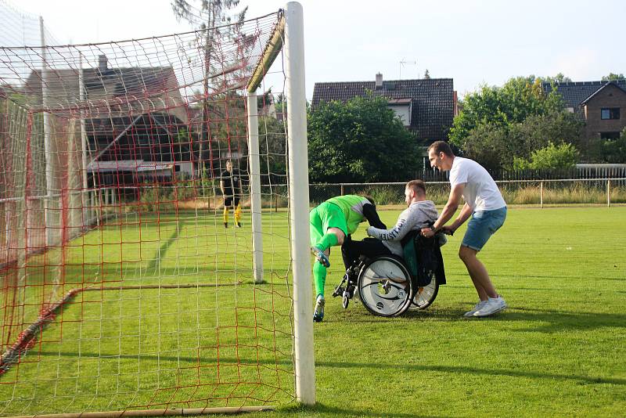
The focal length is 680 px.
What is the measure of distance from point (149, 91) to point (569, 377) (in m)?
4.25

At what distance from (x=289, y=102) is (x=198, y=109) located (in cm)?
288

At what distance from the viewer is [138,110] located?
6.72 m

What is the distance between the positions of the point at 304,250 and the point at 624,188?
29.1 metres

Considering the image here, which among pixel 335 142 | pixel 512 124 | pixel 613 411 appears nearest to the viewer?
pixel 613 411

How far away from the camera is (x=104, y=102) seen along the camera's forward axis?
6566 mm

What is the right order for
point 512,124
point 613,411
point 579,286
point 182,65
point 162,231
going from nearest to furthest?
1. point 613,411
2. point 182,65
3. point 579,286
4. point 162,231
5. point 512,124

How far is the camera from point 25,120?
8.15 meters

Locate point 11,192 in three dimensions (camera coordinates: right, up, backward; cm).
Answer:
(-387, 22, -878)

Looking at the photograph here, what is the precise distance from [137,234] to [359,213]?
40.1 feet

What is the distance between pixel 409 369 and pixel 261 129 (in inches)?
311

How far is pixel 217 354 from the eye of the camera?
5.92m

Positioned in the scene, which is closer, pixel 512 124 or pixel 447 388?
pixel 447 388

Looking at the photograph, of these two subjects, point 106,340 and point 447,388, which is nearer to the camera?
point 447,388

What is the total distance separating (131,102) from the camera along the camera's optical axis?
6.74 m

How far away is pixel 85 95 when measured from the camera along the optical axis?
262 inches

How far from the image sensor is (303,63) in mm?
4418

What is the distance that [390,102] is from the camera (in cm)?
5156

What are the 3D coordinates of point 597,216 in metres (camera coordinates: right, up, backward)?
(9.60, -0.25, -23.09)

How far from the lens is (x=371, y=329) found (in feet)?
22.3

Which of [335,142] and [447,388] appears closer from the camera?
[447,388]

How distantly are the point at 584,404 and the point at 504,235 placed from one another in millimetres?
12976

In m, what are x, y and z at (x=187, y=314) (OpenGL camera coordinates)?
(-1.43, -1.20, -7.79)
